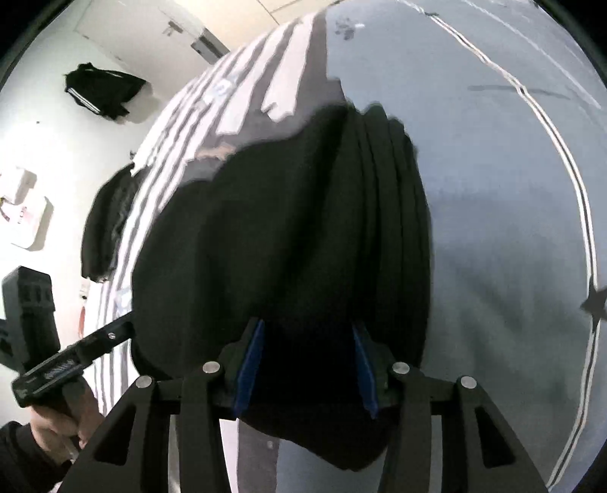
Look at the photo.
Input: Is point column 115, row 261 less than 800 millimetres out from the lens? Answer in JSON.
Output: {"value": true}
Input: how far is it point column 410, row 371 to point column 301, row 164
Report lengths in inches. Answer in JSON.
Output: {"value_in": 4.5}
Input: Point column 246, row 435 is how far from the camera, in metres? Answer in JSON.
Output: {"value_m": 0.149}
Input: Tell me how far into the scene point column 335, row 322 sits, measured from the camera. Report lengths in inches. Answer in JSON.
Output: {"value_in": 4.1}
